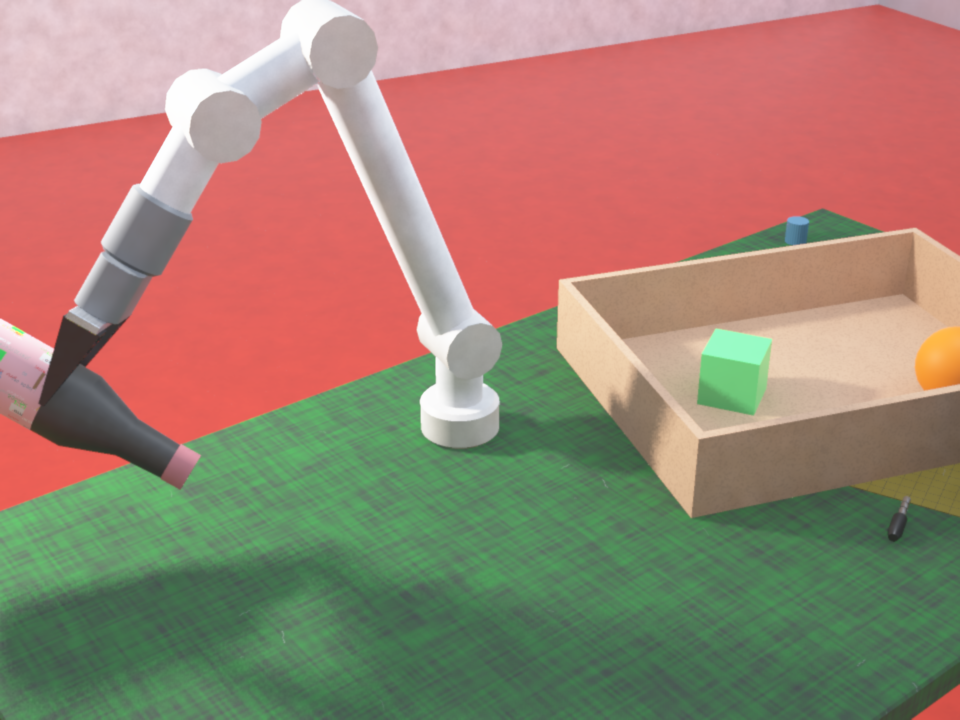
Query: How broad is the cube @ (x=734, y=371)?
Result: 61 mm
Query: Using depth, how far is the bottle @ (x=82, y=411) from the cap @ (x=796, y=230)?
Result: 881 mm
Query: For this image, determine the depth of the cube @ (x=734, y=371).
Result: 1174 mm
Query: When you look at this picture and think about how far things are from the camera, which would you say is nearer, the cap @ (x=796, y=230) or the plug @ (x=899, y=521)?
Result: the plug
